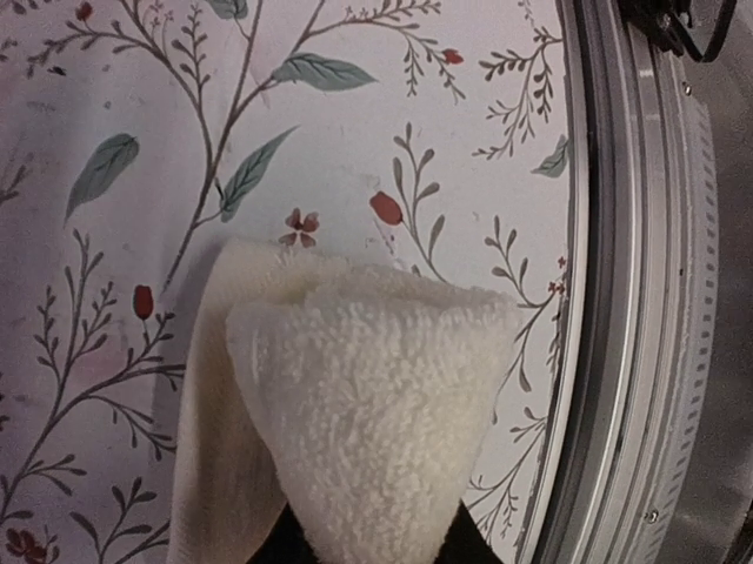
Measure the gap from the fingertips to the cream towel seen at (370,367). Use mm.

49

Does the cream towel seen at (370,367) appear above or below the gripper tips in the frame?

above

